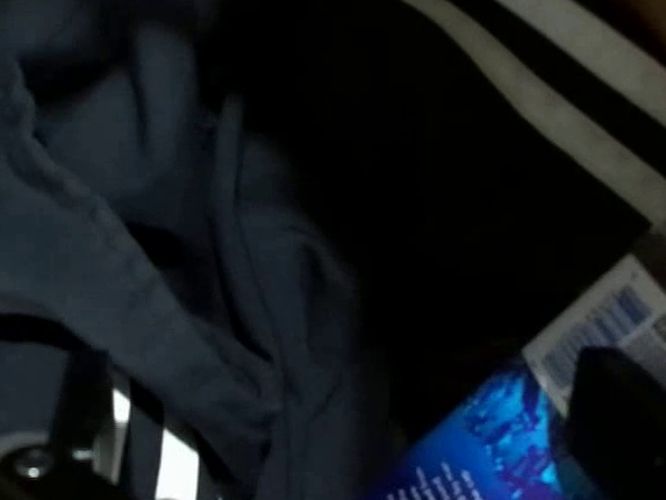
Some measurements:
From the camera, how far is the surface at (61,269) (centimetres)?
around 17.6 cm
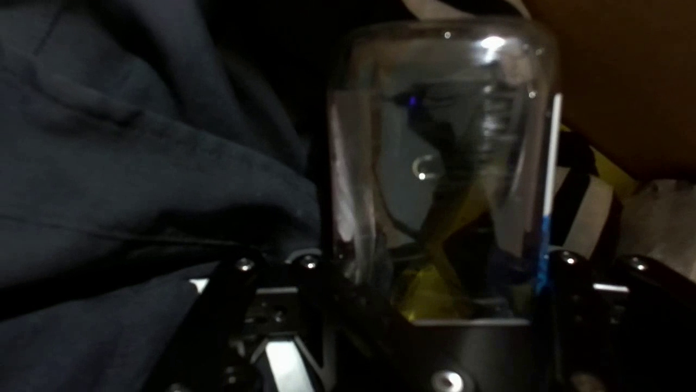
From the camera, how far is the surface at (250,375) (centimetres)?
around 8.7 cm
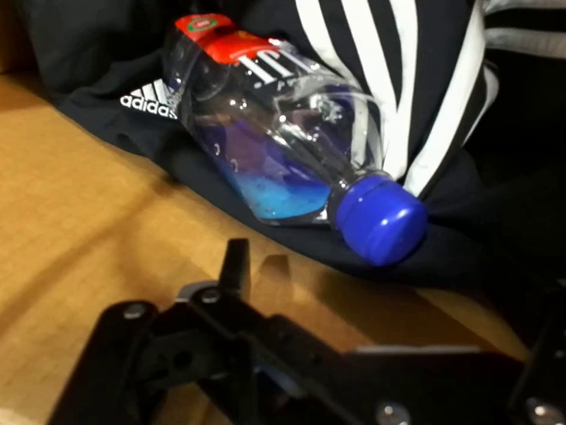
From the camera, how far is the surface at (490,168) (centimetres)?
around 19.2 cm
